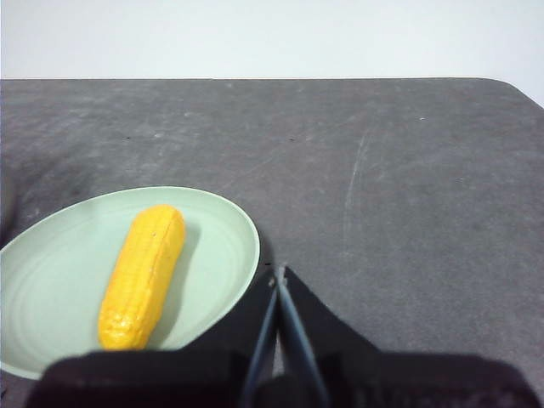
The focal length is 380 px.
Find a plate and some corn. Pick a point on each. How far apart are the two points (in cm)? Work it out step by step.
Plate: at (57, 265), depth: about 31.1 cm
Corn: at (131, 309), depth: about 23.1 cm
Offset in the image plane: about 9.1 cm
Depth offset = 31.1 - 23.1 = 8.0 cm
Straight-line distance = sqrt(offset in the image plane^2 + depth offset^2) = sqrt(9.1^2 + 8.0^2) = 12.1 cm
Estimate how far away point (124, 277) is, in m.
0.249
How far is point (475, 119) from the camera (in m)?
0.558
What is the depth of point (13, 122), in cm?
59.4
